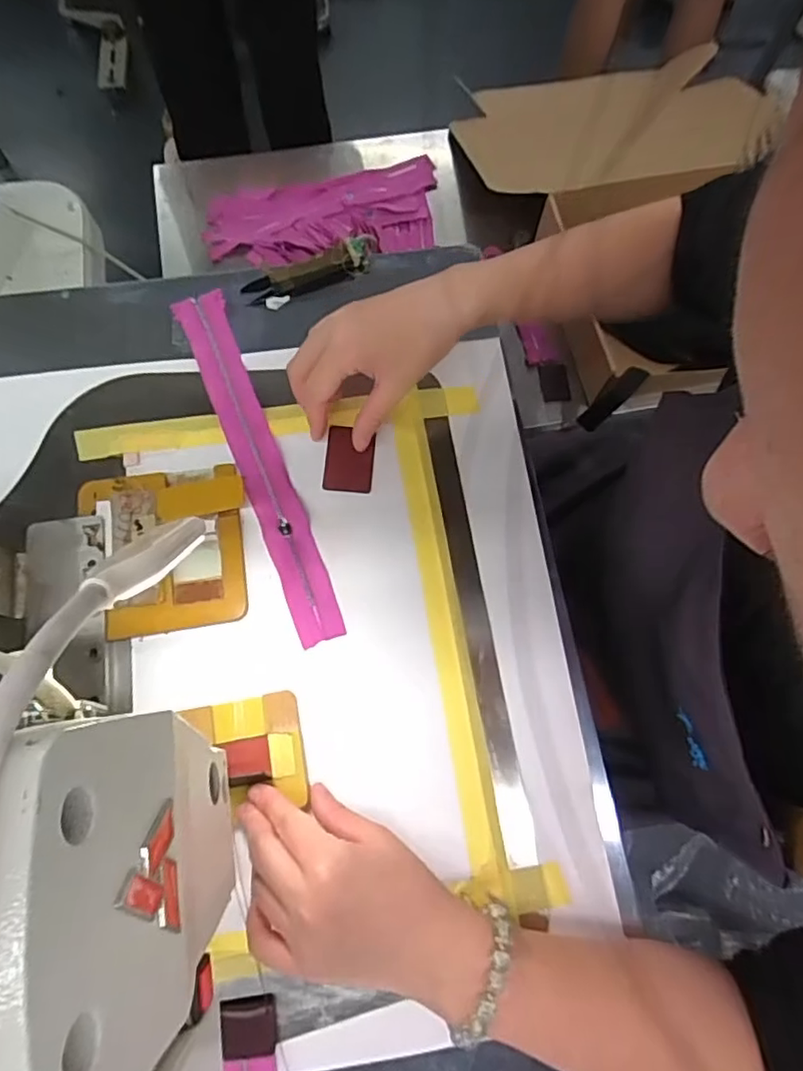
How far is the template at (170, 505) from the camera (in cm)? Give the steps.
Edge pixels: (79, 513), (241, 484)
Physical span: about 11.3 cm
Apparent span = sqrt((241 - 79)^2 + (513 - 484)^2) = 165 px
Focal length: about 600 px
Distance from the camera = focal length * physical span / apparent span = 600 * 11.3 / 165 = 41.1 cm
